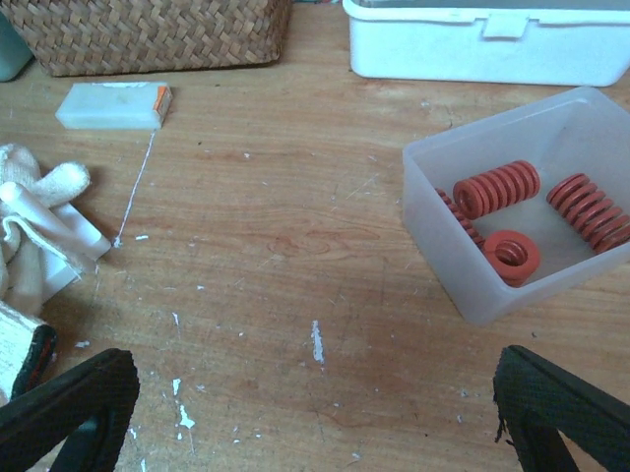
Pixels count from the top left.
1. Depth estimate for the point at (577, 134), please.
Around 27.0 centimetres
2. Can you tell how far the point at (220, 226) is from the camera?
Around 29.6 centimetres
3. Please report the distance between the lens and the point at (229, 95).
Around 38.0 centimetres
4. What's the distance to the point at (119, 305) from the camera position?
Around 26.4 centimetres
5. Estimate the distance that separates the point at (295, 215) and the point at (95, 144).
Around 21.0 centimetres
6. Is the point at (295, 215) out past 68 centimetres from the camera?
No
